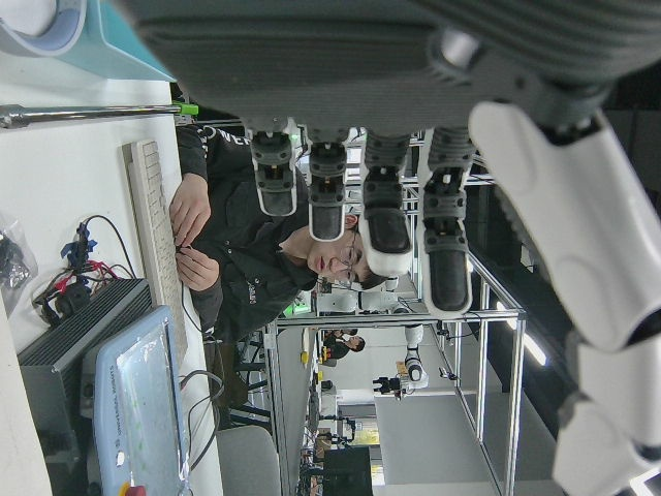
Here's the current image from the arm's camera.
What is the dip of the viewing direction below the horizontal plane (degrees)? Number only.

2

